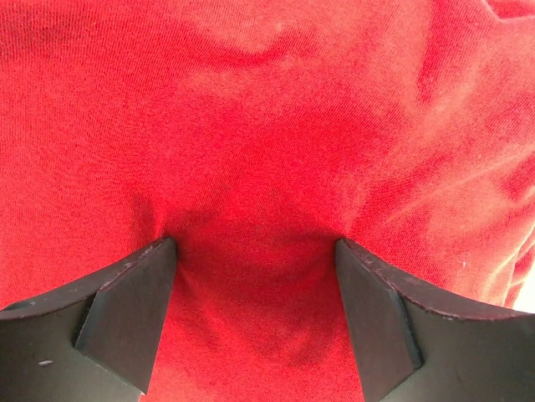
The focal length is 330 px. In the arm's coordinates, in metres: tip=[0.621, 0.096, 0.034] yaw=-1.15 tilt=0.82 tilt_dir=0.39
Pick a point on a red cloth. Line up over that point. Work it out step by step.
Red cloth: at (257, 131)
Where the gripper would land: (257, 241)
Gap right in the picture ≈ 0.001 m
Gap up in the picture ≈ 0.047 m
Picture right, in the arm's axes = (cos(yaw), sin(yaw)) = (cos(-1.15), sin(-1.15)) = (0.408, -0.913)
Picture up, in the arm's axes = (-sin(yaw), cos(yaw)) = (0.913, 0.408)
Move = gap right × picture right + gap up × picture up = 0.001 × (0.408, -0.913) + 0.047 × (0.913, 0.408) = (0.043, 0.018) m
Target = tip + move = (0.621, 0.096) + (0.043, 0.018) = (0.664, 0.114) m
Length of the move = √(0.043² + 0.018²) = 0.047 m
Lined up before the move (within 0.02 m)? 0.047 ≥ 0.02, so no
